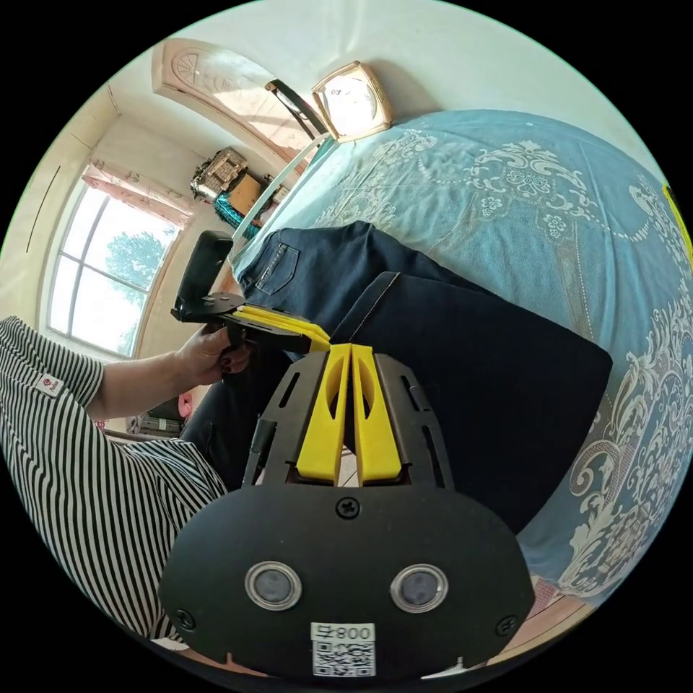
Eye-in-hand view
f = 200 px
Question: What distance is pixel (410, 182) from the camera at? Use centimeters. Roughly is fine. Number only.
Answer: 42

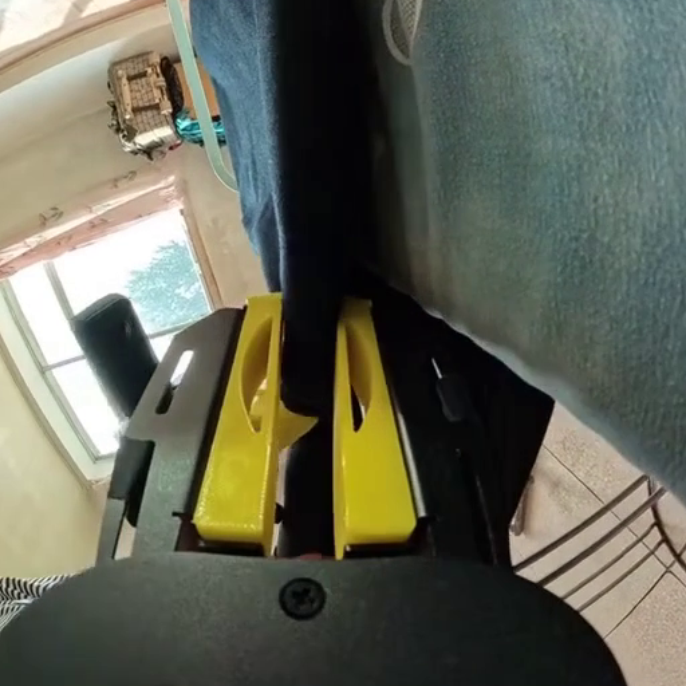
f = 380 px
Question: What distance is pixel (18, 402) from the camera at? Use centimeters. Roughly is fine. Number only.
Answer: 324

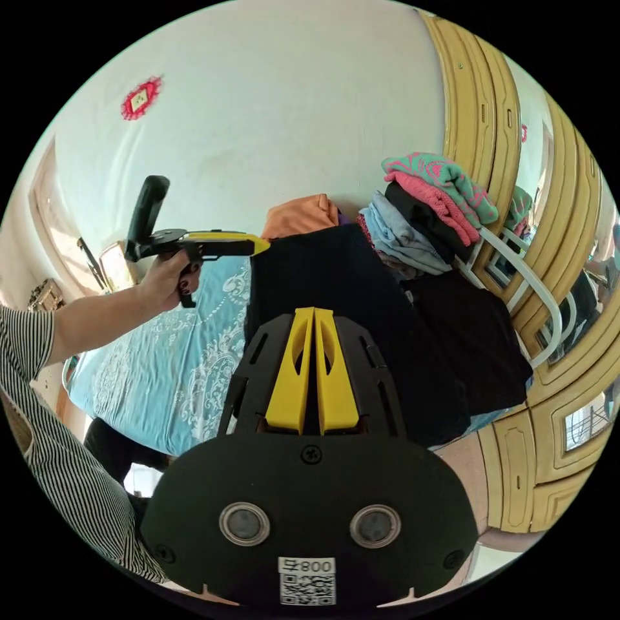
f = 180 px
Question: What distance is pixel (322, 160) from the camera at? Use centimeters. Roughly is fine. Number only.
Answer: 70

